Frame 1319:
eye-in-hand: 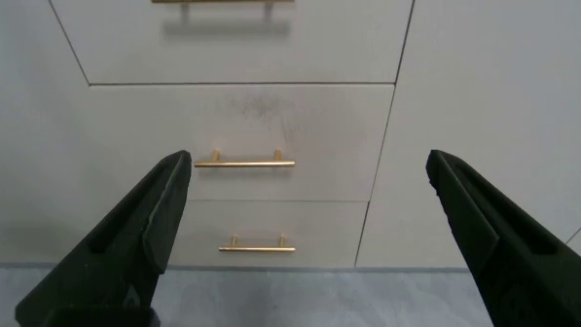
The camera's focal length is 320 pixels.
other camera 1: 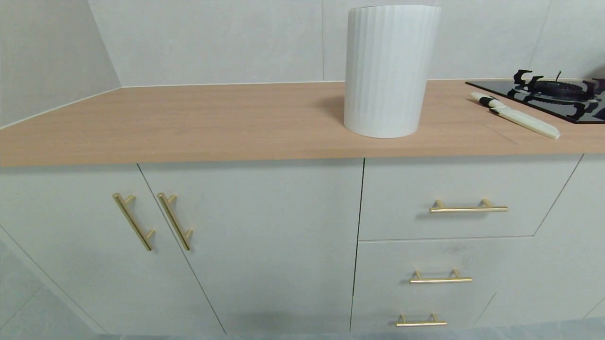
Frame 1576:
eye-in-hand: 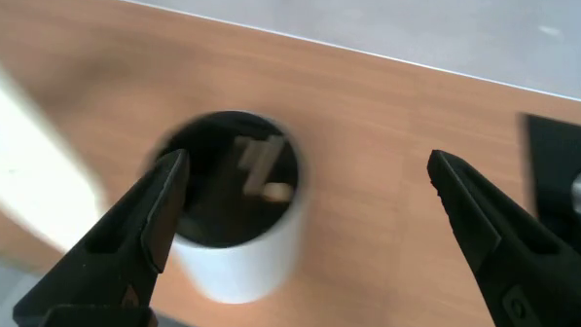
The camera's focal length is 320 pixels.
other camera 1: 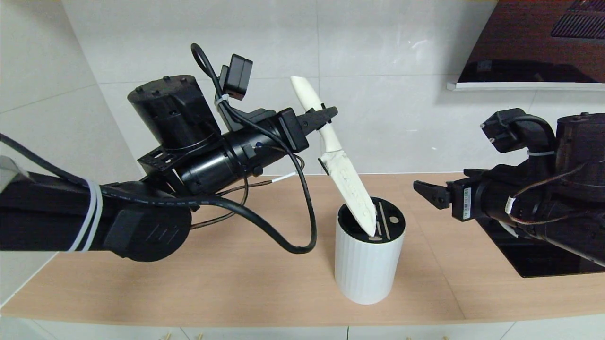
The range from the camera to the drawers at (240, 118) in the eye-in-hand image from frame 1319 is 44.5 cm.
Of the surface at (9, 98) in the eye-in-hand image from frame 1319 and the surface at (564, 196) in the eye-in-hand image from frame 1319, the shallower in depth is the surface at (9, 98) in the eye-in-hand image from frame 1319.
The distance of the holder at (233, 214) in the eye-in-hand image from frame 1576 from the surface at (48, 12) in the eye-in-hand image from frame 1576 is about 88.4 cm.
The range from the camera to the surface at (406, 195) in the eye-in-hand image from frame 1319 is 57.3 cm.
